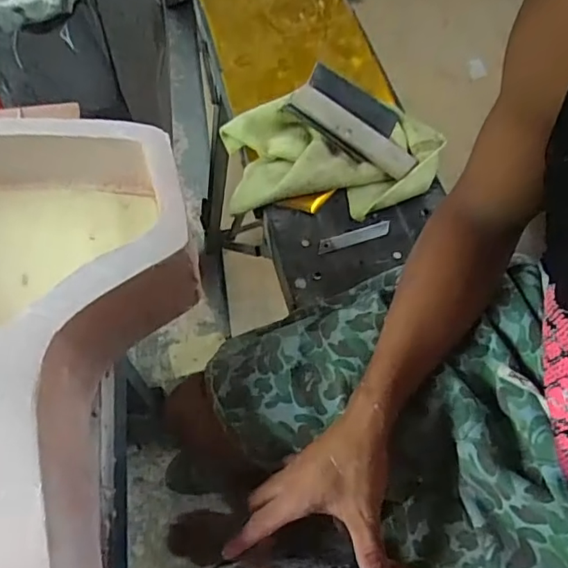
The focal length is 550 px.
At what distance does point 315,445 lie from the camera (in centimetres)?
47.4

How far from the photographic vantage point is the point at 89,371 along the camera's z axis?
54.6 centimetres

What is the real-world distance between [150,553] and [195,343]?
1.520ft

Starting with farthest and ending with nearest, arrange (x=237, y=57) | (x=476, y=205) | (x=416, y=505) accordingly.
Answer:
(x=237, y=57)
(x=416, y=505)
(x=476, y=205)

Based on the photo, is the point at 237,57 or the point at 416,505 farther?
the point at 237,57

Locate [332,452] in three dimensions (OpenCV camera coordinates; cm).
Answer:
(4.0, 13.8, 45.4)

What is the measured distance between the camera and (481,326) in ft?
1.680

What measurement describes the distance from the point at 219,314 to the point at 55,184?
2.699 ft

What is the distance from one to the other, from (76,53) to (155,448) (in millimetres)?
820

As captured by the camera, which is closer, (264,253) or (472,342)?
(472,342)

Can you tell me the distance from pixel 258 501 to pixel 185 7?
1.756 meters

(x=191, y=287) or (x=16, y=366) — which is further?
(x=191, y=287)

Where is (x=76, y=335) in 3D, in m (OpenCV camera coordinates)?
(-0.183, 0.045, 0.488)

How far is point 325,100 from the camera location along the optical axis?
2.533 feet

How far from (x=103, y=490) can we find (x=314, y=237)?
15.29 inches

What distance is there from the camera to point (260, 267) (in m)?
1.406

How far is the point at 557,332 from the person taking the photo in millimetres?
395

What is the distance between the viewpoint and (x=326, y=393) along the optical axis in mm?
526

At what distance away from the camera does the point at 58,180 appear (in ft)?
2.015

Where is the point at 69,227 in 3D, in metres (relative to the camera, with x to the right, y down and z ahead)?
(-0.237, -0.063, 0.611)

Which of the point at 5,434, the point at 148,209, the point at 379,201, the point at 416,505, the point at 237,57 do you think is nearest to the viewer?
the point at 5,434

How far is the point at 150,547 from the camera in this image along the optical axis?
3.832 feet

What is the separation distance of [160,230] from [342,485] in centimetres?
27.2
